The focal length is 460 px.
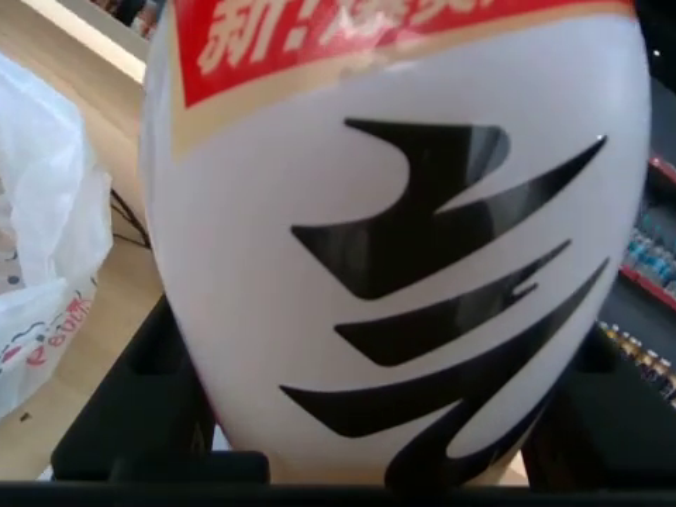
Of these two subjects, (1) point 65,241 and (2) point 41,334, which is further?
(1) point 65,241

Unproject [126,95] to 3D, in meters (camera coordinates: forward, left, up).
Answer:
(0.544, 0.254, 0.190)

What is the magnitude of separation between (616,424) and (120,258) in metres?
0.481

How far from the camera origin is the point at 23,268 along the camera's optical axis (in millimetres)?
332

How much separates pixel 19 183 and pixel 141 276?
0.151 meters

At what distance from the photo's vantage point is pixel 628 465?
6.5cm

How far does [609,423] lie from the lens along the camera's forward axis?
2.81 inches

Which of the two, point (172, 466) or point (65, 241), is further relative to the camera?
point (65, 241)

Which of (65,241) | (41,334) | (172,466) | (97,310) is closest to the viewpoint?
(172,466)

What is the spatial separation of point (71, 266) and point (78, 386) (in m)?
0.082

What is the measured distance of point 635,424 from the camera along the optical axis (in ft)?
0.234

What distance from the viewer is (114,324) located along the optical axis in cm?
38.5

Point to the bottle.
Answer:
[396,226]

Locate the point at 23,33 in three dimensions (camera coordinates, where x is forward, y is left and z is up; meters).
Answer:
(0.539, 0.378, 0.265)

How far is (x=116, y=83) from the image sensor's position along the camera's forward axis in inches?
21.32

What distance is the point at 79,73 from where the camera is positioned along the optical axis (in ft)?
1.788

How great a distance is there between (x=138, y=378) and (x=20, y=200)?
33.9cm

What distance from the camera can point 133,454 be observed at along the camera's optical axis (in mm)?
64
